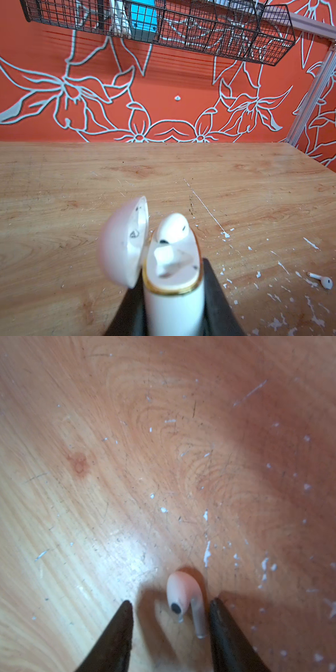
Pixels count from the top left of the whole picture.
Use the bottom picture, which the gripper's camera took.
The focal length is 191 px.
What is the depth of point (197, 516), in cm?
10.4
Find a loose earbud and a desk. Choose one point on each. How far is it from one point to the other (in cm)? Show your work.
Loose earbud: pixel (181, 588), depth ≈ 9.4 cm
Desk: pixel (111, 454), depth ≈ 11.5 cm
Difference in the image plane ≈ 7.8 cm
Depth difference = 11.5 - 9.4 = 2.1 cm
Total distance = sqrt(difference in the image plane^2 + depth difference^2) = sqrt(7.8^2 + 2.1^2) = 8.1 cm
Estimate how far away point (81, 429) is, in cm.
11.9
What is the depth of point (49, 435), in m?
0.123
